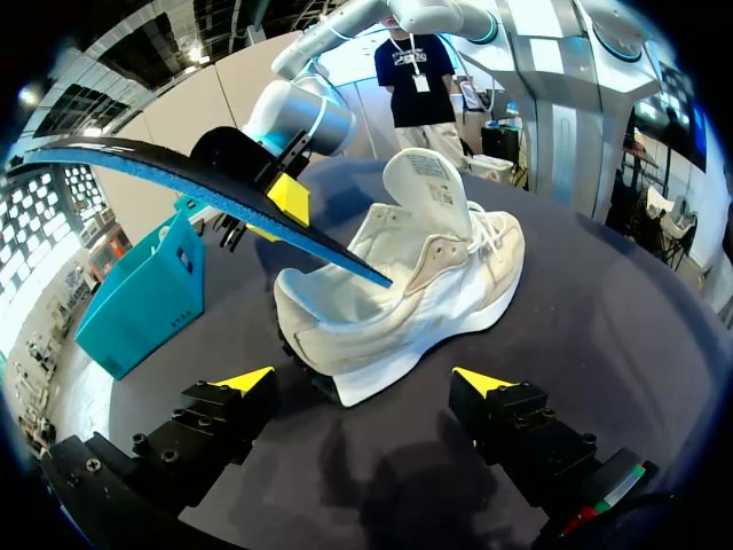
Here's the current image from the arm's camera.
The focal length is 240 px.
The camera's distance to the insole at pixel (195, 182) comes out to 5.8 centimeters.
Pixel (190, 238) is at a depth of 48.8 centimeters.
Taking depth into account, pixel (263, 292) and the insole at pixel (195, 182) are 31.8 centimeters apart.
In camera coordinates, pixel (562, 295) has a depth of 21.4 centimeters.
The camera's distance to pixel (414, 103) comes out to 118.8 centimeters.
Along the camera's viewing axis, pixel (263, 292) is 35.4 centimeters out.
The image puts pixel (258, 164) at a depth of 19.1 centimeters.
